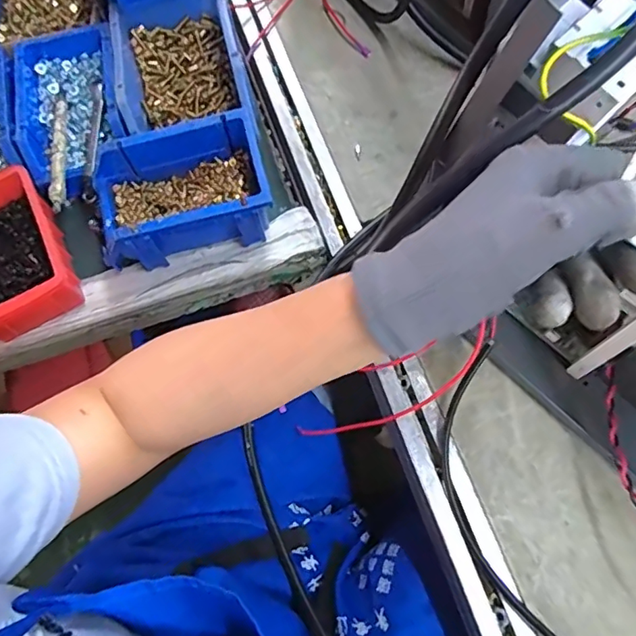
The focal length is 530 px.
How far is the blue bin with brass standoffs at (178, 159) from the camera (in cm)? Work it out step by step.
Opposite edges: (100, 212), (265, 171)
Real size ≈ 15.9 cm
Apparent size = sqrt((265 - 100)^2 + (212 - 171)^2) = 170 px
Distance from the camera = focal length * real size / apparent size = 530 * 15.9 / 170 = 49.6 cm
